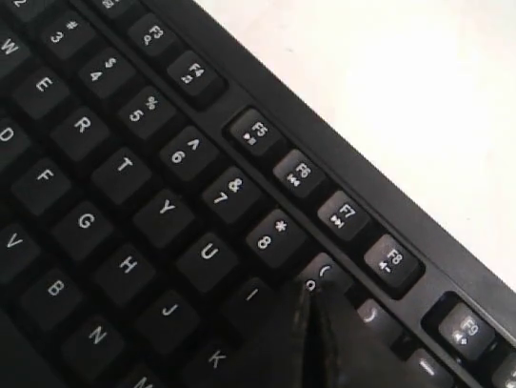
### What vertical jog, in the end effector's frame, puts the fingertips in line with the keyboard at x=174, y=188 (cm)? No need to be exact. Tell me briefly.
It's 3 cm up in the gripper's frame.

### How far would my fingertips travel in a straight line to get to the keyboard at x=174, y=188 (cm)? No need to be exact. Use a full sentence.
The separation between the fingertips and the keyboard at x=174, y=188 measures 6 cm.

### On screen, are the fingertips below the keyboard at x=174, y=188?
Yes.

